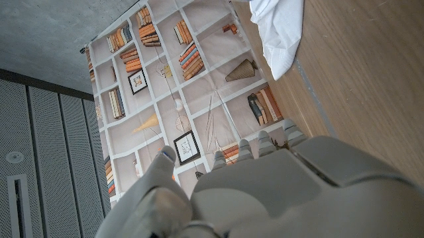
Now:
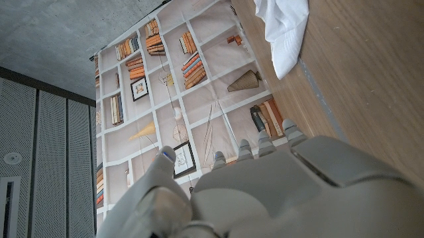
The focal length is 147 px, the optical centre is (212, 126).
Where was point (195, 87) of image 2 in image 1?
[194, 78]
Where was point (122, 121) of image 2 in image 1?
[124, 115]
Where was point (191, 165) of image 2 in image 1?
[196, 152]
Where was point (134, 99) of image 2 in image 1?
[134, 92]
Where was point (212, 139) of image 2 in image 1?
[213, 128]
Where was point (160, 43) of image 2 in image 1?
[154, 33]
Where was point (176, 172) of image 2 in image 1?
[182, 160]
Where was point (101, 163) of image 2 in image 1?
[107, 156]
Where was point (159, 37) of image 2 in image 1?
[153, 26]
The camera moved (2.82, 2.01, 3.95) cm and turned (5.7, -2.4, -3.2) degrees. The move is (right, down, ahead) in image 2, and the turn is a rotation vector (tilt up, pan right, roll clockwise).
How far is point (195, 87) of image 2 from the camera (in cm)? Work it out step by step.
Match in image 1: (194, 78)
Lens distortion: small
With the camera's turn undone = (194, 78) rotated by (-5.7, 2.4, 3.2) degrees = (203, 93)
Parallax in x = 203 − 195 = 8 px, too small to triangulate
Depth ≈ 63.1 cm
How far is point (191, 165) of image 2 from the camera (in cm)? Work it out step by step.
Match in image 1: (196, 152)
Lens distortion: small
With the camera's turn undone = (196, 152) rotated by (-5.7, 2.4, 3.2) degrees = (200, 166)
Parallax in x = 200 − 191 = 9 px, too small to triangulate
Depth ≈ 54.2 cm
